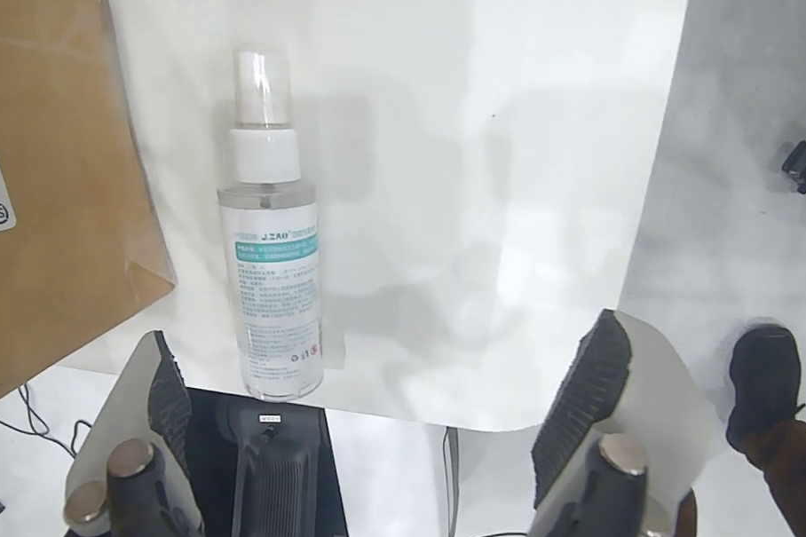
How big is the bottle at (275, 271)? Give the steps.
True size ~ 14.3 cm
Edge pixels: (248, 48), (291, 398)
Size in pixels = sqrt((291 - 248)**2 + (398 - 48)**2) = 353 px
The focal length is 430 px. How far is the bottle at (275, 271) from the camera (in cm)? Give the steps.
Depth = focal length * true size / size in pixels = 430 * 14.3 / 353 = 17.4 cm
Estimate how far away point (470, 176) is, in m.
0.168
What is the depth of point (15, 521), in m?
1.624
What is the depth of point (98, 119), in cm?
17.6
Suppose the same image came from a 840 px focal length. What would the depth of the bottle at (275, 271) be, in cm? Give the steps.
Depth = focal length * true size / size in pixels = 840 * 14.3 / 353 = 34.0 cm
